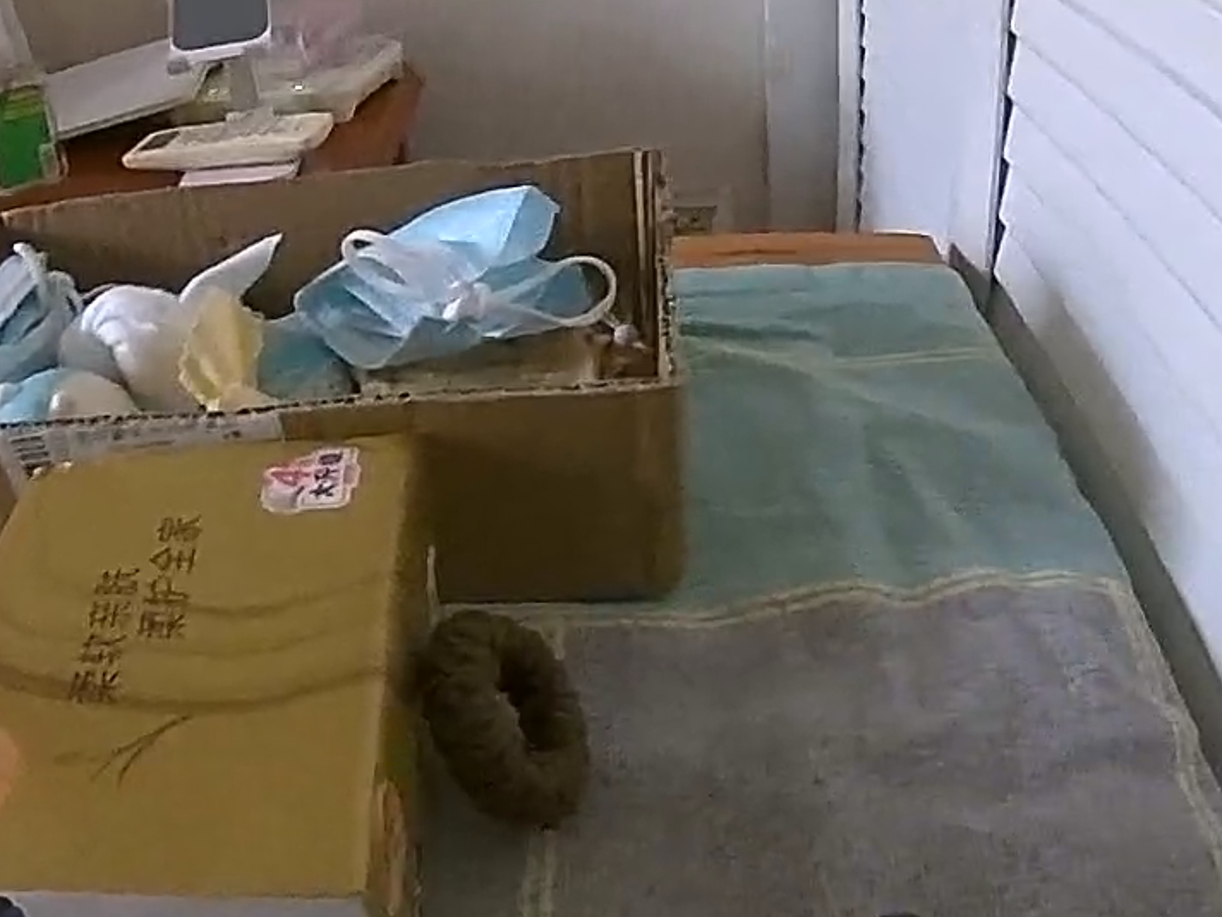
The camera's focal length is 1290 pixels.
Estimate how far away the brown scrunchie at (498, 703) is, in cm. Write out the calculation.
Actual size ≈ 4.7 cm
Opposite edges: (457, 614), (554, 825)
Size in pixels = √((554 - 457)² + (825 - 614)²) = 232 px
Depth = focal length · actual size / size in pixels = 1290 · 4.7 / 232 = 26.1 cm
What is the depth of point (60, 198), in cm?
78.8
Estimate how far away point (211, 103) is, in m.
0.82
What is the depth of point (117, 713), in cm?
22.1
